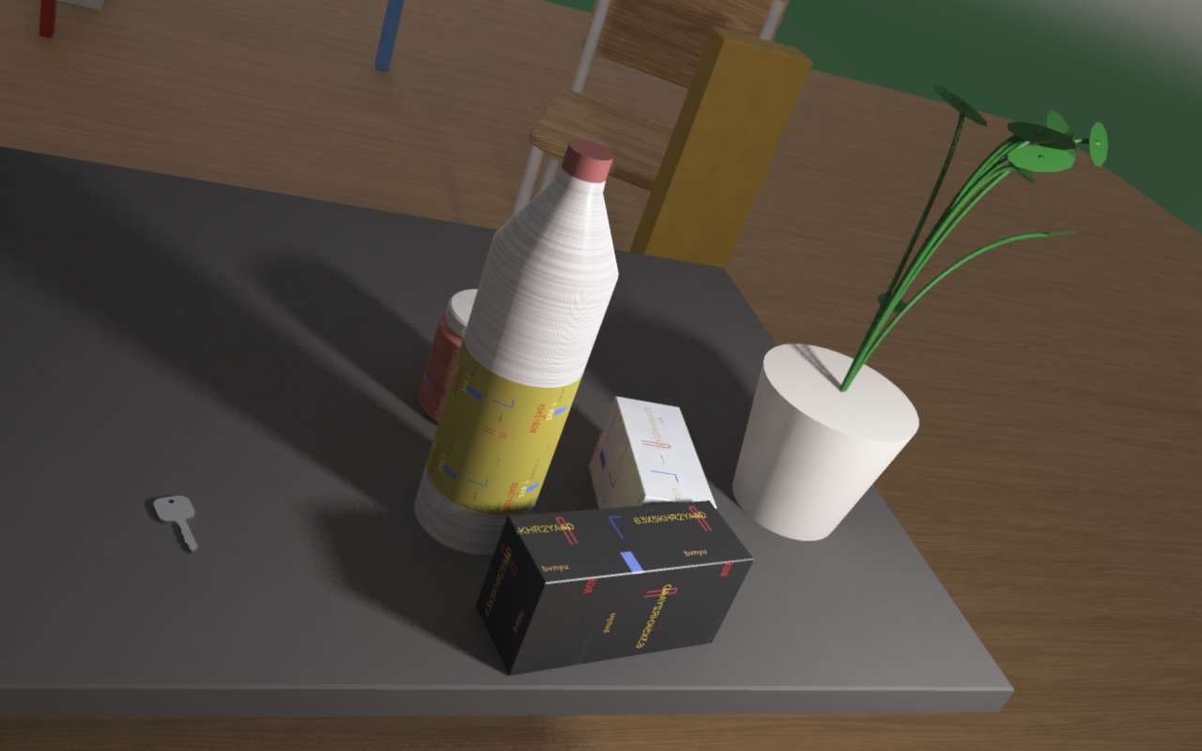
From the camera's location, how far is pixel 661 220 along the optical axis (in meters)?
2.091

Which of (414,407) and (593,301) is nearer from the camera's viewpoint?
(593,301)

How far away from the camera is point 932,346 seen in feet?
10.812

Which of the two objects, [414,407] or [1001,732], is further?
[1001,732]

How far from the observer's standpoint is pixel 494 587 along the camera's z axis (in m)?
0.764

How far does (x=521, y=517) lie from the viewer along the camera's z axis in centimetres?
74.9

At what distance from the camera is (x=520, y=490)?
0.813 m

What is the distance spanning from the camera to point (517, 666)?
74.3 centimetres

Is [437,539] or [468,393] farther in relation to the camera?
[437,539]

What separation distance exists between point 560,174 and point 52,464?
406 mm

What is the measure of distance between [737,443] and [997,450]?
6.548ft

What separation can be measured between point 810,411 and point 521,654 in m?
0.321

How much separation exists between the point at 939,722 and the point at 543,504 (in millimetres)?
1303

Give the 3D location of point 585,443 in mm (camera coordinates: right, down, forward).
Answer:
(-14, 61, 1003)

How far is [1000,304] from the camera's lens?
3.775 m

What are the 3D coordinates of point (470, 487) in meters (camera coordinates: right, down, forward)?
(-0.093, 0.080, 0.803)

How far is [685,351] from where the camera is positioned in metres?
1.209
